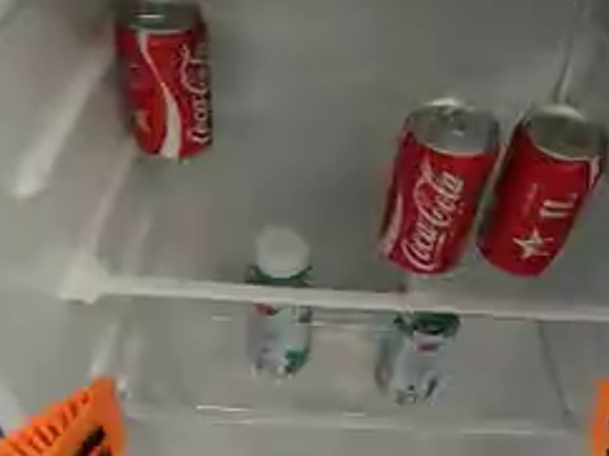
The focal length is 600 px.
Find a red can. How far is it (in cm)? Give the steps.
Location: (434, 189)
Edge pixels: (408, 272), (464, 103)
Span in pixels = sqrt((464 - 408)^2 + (272 - 103)^2) = 178 px
Physical span: about 11.1 cm
Distance = focal length * physical span / span in pixels = 600 * 11.1 / 178 = 37.4 cm
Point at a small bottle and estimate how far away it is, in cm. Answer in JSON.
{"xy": [281, 342], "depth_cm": 50.9}
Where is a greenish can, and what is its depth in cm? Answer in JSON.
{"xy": [419, 354], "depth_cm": 48.4}
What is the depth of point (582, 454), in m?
0.521
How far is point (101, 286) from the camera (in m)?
0.368
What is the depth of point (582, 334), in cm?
52.6
